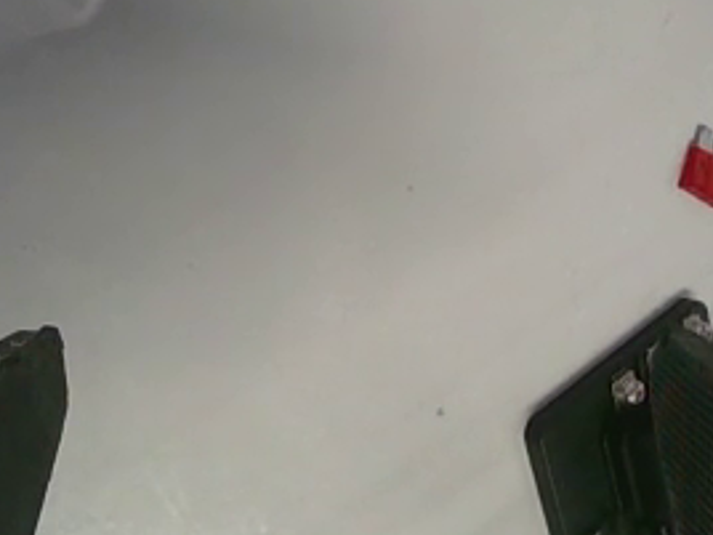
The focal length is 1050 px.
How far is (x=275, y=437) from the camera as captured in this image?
208mm

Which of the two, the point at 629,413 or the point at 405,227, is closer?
the point at 405,227

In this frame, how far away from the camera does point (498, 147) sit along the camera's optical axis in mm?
235

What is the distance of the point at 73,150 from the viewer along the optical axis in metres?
0.17

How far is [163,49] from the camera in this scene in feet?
0.60

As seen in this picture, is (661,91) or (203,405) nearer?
(203,405)

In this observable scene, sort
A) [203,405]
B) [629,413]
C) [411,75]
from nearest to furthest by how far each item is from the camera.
[203,405], [411,75], [629,413]

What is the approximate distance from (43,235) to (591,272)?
0.14 meters

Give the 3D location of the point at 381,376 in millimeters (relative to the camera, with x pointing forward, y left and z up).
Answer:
(223, -5, -23)

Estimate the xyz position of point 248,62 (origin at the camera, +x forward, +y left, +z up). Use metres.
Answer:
(0.193, 0.020, 0.038)

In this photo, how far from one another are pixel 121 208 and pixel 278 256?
34mm

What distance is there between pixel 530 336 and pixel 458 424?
0.094 feet

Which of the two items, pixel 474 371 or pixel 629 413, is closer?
pixel 474 371

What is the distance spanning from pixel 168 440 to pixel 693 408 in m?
0.10

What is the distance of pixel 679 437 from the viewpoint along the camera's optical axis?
0.14 m

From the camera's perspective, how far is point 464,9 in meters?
0.22

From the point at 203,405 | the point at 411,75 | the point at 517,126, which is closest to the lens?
the point at 203,405

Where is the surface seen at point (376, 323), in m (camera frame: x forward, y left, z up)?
(0.220, -0.004, -0.012)

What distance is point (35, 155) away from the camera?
171 millimetres

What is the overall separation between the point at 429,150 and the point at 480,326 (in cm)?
4.3

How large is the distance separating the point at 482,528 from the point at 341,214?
0.09m

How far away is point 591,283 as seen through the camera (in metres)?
0.26

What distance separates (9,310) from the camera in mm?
172
